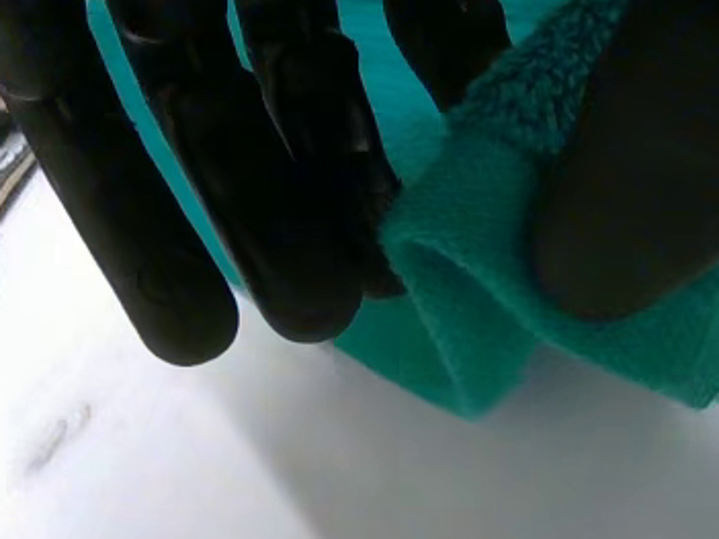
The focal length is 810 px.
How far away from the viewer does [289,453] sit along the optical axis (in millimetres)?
188

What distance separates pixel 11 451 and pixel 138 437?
0.052m

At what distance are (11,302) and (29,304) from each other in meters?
0.010

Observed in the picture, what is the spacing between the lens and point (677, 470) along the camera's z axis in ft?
0.467

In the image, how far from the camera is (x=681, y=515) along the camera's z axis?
0.138 meters

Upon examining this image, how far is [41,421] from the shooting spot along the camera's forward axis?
0.243m

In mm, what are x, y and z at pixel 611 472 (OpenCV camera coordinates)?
(48, 39, 148)

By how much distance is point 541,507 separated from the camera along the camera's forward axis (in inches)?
5.92

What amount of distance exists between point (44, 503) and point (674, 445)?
6.63 inches

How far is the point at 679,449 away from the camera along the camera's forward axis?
14.4cm

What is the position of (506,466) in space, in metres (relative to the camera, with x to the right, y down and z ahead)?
(0.030, 0.040, 0.158)

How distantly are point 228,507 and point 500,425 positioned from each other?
70 mm

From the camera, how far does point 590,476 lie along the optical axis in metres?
0.149

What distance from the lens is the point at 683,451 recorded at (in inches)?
5.65

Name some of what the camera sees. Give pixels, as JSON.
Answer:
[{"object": "towel", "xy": [472, 289]}]
